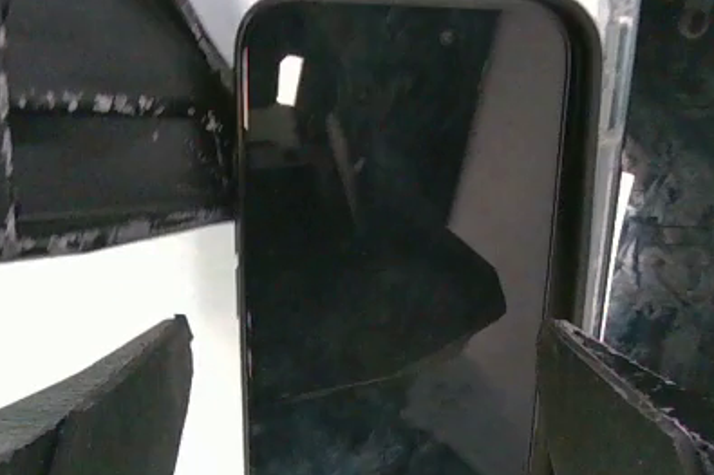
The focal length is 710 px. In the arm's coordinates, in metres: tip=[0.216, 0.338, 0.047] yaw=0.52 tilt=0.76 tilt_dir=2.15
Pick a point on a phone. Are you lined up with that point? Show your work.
Phone: pixel (398, 237)
Going straight down, the gripper lands at: (367, 326)
Error right in the picture ≈ 0.007 m
Error up in the picture ≈ 0.020 m
Picture right, in the arm's axes = (cos(yaw), sin(yaw)) = (cos(0.52), sin(0.52)) = (0.868, 0.497)
Picture up, in the arm's axes = (-sin(yaw), cos(yaw)) = (-0.497, 0.868)
Move = error right · picture right + error up · picture up = 0.007 · (0.868, 0.497) + 0.020 · (-0.497, 0.868) = (-0.004, 0.021) m
Goal = tip + move = (0.216, 0.338) + (-0.004, 0.021) = (0.212, 0.359) m
Distance to move = √((-0.004)² + 0.021²) = 0.021 m
Lined up (within 0.02 m)? 0.021 ≥ 0.02, so no
